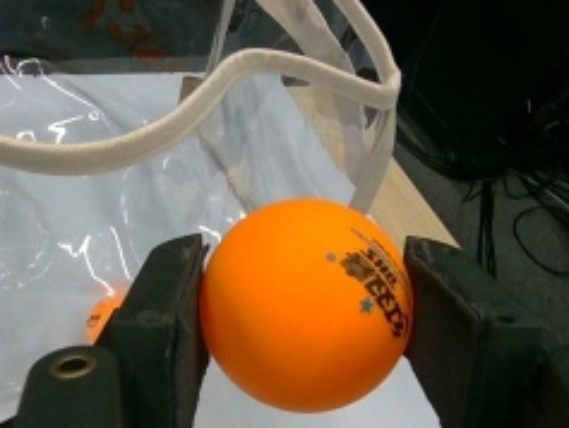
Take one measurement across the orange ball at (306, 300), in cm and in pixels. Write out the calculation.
True size ≈ 3.8 cm
Edges: (306, 200), (306, 412)
Size in the image = 412 - 200 = 212 px
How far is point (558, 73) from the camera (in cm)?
161.0
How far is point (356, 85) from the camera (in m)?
0.210
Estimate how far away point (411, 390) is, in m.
0.368
